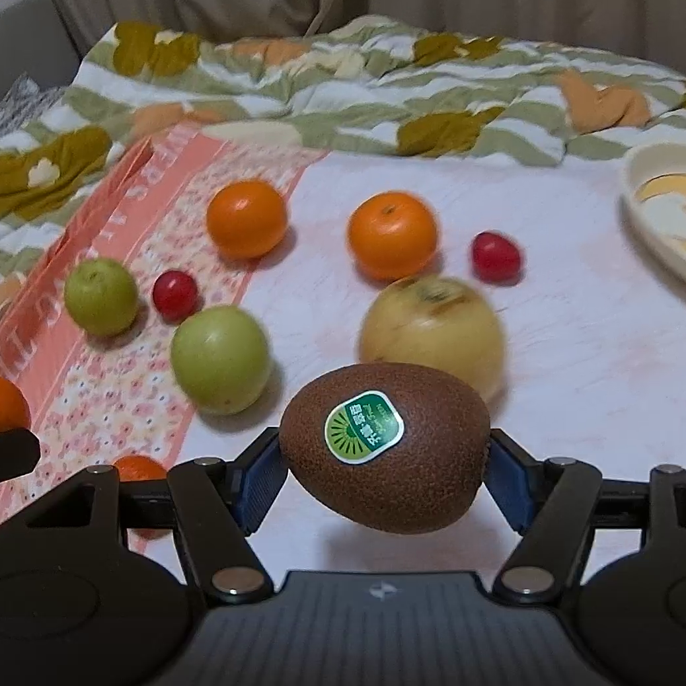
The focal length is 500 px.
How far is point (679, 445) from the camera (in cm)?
21.7
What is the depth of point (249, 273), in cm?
32.8
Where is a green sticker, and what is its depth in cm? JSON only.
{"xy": [365, 425], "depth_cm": 11.6}
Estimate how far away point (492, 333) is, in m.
0.217
